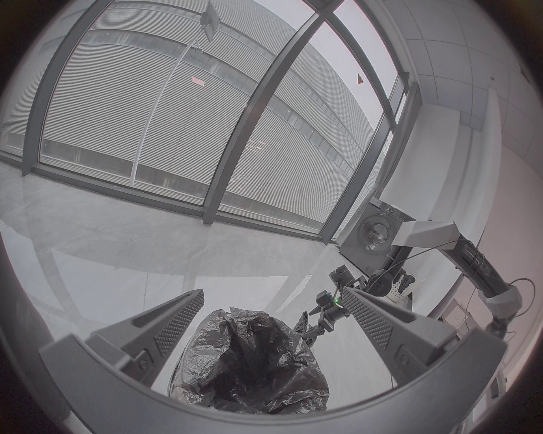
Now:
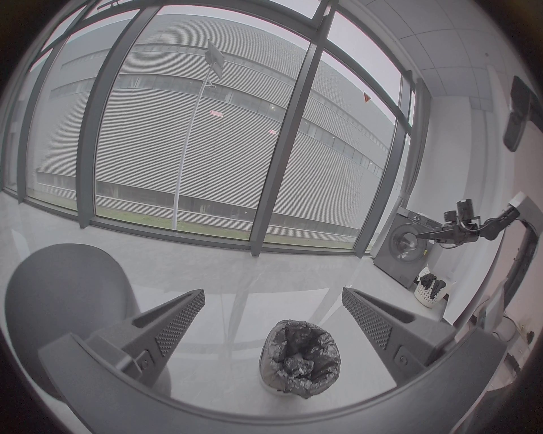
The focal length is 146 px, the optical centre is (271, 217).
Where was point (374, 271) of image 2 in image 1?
[339, 259]
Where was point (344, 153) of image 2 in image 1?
[326, 126]
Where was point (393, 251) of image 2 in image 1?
[362, 241]
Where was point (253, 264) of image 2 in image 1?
[203, 233]
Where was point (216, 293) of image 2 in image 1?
[144, 261]
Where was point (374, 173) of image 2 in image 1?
[351, 157]
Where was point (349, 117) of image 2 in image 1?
[338, 92]
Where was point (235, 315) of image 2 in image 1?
[163, 294]
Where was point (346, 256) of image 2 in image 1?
[312, 241]
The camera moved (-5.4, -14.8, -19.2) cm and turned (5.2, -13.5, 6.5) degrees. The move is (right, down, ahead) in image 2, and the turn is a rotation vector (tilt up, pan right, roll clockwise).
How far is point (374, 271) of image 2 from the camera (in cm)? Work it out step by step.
Same point in image 1: (339, 259)
Lens distortion: too large to triangulate
Estimated depth ≈ 143.6 cm
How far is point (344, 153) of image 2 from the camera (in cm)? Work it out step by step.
Same point in image 1: (326, 126)
Lens distortion: too large to triangulate
Estimated depth ≈ 123.1 cm
